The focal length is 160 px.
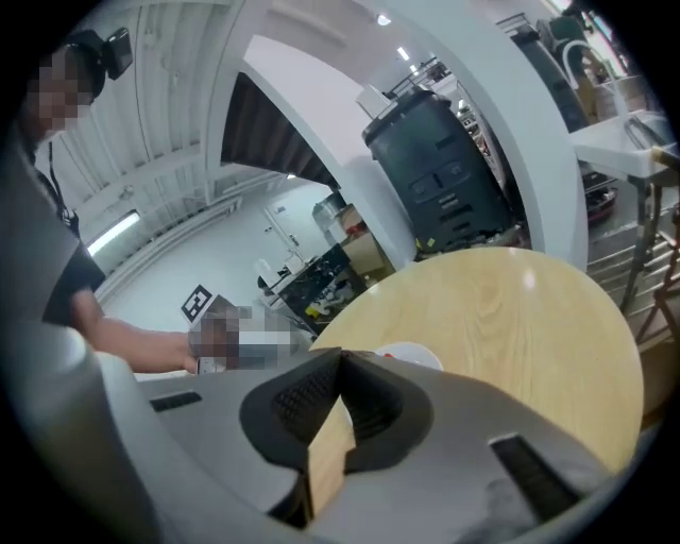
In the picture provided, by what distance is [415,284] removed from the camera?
1.172 ft

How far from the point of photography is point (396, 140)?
70.2 centimetres

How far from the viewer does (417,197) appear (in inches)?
32.39

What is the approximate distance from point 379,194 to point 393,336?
38.97 inches

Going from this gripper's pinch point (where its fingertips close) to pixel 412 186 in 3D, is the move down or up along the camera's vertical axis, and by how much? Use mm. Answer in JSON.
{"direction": "up", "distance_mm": 504}

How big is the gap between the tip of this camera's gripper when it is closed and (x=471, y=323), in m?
0.21

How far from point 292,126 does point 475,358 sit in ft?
7.98

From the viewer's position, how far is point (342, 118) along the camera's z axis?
1046 millimetres

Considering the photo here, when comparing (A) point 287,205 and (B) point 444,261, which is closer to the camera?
(B) point 444,261

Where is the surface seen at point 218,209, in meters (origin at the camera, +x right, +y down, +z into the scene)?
(-2.212, -1.026, 2.366)

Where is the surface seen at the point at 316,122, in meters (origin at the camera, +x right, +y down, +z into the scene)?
(-0.169, -0.931, 0.822)

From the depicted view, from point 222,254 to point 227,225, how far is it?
23.31 inches

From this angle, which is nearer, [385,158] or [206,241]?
[385,158]

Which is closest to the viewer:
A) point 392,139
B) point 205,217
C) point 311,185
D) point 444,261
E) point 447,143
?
point 444,261

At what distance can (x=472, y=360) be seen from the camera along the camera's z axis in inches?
5.87

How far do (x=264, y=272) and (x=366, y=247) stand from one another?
0.89 meters

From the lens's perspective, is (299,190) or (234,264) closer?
(234,264)

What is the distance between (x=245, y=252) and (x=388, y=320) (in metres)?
3.21

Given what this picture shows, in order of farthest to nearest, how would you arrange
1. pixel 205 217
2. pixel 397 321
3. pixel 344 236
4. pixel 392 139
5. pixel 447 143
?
1. pixel 205 217
2. pixel 344 236
3. pixel 392 139
4. pixel 447 143
5. pixel 397 321

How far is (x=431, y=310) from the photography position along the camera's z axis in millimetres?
262

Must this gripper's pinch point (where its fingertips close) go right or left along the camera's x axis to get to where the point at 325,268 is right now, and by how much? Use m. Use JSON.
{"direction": "left", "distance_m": 0.083}

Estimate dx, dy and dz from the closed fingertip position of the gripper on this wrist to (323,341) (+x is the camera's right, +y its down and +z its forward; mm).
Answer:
(-41, 137, 282)

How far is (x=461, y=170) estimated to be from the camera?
614mm

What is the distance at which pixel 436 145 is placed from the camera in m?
0.61

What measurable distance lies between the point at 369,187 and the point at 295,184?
11.411 ft

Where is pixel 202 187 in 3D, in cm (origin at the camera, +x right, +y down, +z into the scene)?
(-209.6, -119.7, 180.9)

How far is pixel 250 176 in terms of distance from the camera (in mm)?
2412
